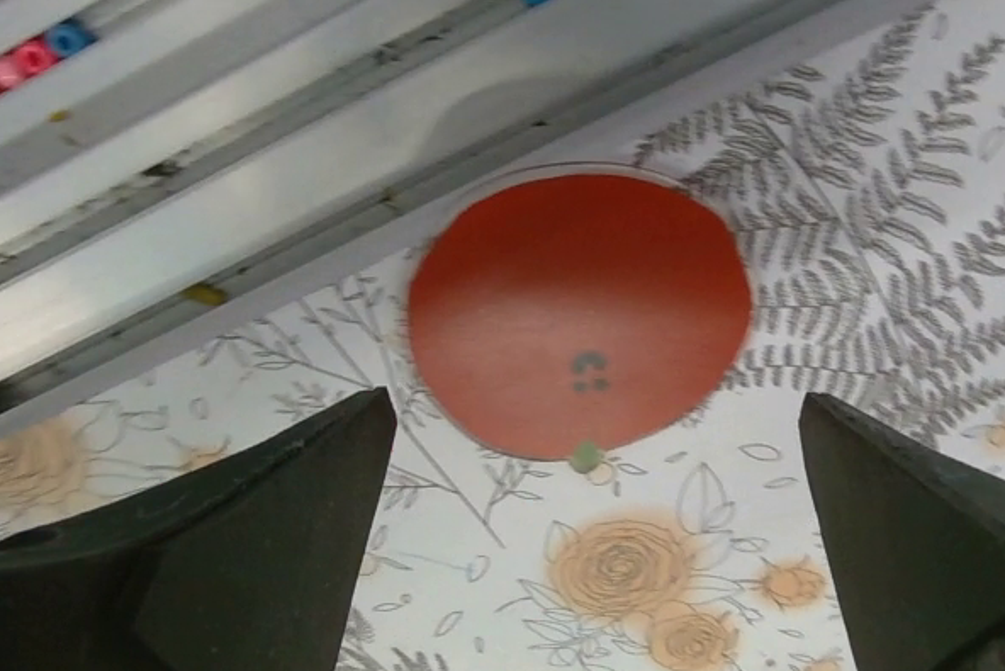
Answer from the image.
Where along the depth axis is the red coaster seen at (578, 284), counting from the camera?
A: 0.32 metres
B: 0.18 metres
Answer: B: 0.18 metres
For a 0.19 metres opening, is the red coaster seen at (578, 284) narrow enough?
A: Yes
B: No
Answer: A: Yes
